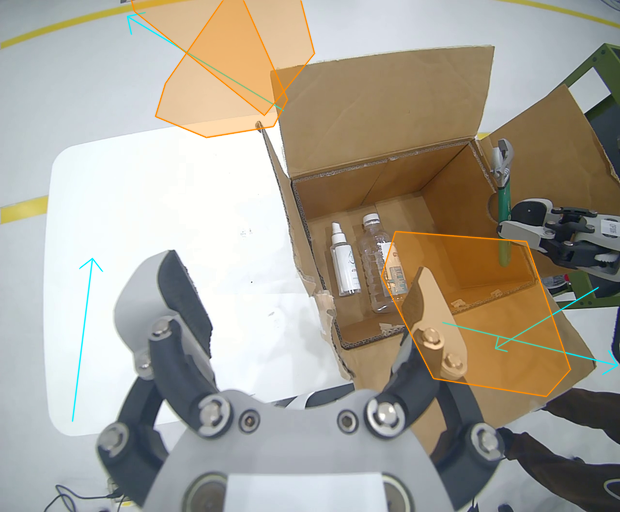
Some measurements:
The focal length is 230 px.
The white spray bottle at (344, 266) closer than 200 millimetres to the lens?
No.
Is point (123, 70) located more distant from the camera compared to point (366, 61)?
Yes.
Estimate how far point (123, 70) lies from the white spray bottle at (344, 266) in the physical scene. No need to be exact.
Around 1818 millimetres.
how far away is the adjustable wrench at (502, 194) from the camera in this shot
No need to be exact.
Around 310 millimetres.
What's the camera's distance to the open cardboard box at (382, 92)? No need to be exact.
Around 278 millimetres.
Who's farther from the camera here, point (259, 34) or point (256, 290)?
Point (259, 34).
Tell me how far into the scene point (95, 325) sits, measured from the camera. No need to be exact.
Around 410 millimetres.
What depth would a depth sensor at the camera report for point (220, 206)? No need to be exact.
Around 473 millimetres.
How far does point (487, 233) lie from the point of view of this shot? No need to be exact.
Around 366 millimetres.
